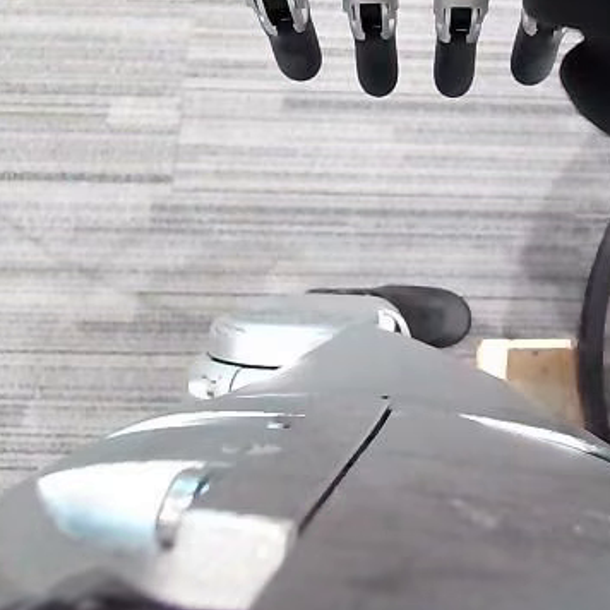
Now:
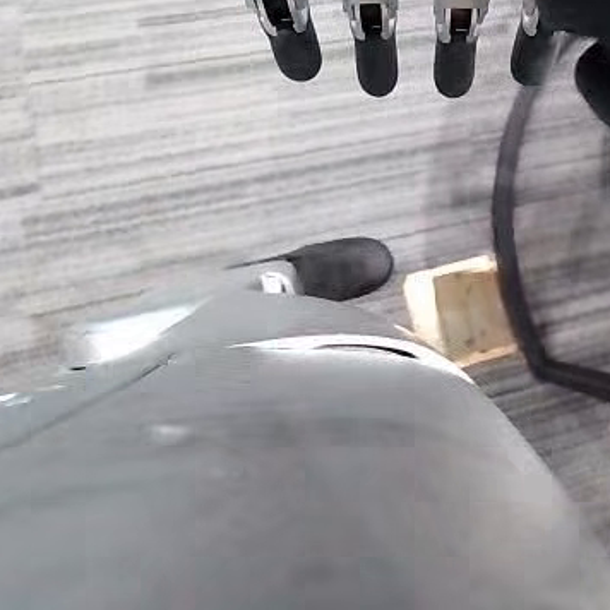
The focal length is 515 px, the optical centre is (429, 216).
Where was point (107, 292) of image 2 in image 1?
[204, 287]
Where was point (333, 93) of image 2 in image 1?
[446, 143]
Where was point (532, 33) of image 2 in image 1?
on the gripper
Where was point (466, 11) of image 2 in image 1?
on the gripper
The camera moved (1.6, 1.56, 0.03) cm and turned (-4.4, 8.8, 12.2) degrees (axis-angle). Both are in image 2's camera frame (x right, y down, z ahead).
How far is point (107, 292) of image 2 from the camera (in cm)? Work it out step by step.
Same point in image 1: (204, 287)
Lens distortion: small
Without the rotation = (204, 287) rotated by (4.4, -8.8, -12.2) degrees = (124, 309)
Disparity in x = 124 - 107 = 17 px
Pixels from centre = 124 - 429 = -305 px
Depth = (focal length * move right - pixels from centre * move ahead) / disparity = (515 * 1.6 - (-305) * 0.03) / 17 = (824 - (-9.15)) / 17 = 833.15 / 17 = 49.0 cm
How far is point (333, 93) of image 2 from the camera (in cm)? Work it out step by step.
Same point in image 1: (446, 143)
Lens distortion: small
Without the rotation = (446, 143) rotated by (4.4, -8.8, -12.2) degrees = (346, 108)
Disparity in y = 108 - 93 = 15 px
Pixels from centre = 108 - 216 = -108 px
Depth = (focal length * move down - pixels from centre * move ahead) / disparity = (515 * 1.56 - (-108) * 0.03) / 15 = (803.4 - (-3.24)) / 15 = 806.64 / 15 = 53.8 cm
